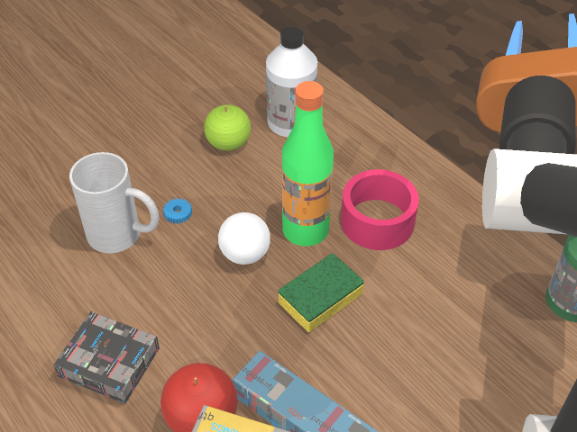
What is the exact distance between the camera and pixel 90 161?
3.332 ft

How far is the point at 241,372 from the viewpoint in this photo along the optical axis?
0.898m

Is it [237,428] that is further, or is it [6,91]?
[6,91]

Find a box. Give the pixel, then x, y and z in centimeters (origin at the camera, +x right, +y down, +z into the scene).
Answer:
[106,356], at (-19.9, 15.5, 92.3)

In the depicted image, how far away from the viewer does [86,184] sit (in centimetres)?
103.3

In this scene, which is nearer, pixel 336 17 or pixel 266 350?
pixel 266 350

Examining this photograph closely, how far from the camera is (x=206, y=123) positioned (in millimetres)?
1145

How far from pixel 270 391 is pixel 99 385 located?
0.186 m

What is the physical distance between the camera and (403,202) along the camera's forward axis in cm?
108.7

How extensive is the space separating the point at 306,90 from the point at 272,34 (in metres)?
0.469

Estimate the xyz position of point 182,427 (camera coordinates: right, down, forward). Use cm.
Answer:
(-10.6, 21.2, 84.4)

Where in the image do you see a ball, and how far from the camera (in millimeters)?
(243, 238), 995 millimeters

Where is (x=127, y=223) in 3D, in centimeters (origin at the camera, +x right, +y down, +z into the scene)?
(-19.7, 0.9, 102.9)

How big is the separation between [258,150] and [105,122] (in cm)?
22.7

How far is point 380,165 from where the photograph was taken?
3.787ft

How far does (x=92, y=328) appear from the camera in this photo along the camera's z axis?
94.7cm

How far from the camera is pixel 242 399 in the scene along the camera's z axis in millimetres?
907

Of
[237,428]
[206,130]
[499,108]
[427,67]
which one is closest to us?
[237,428]

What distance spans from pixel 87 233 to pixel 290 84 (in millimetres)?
329
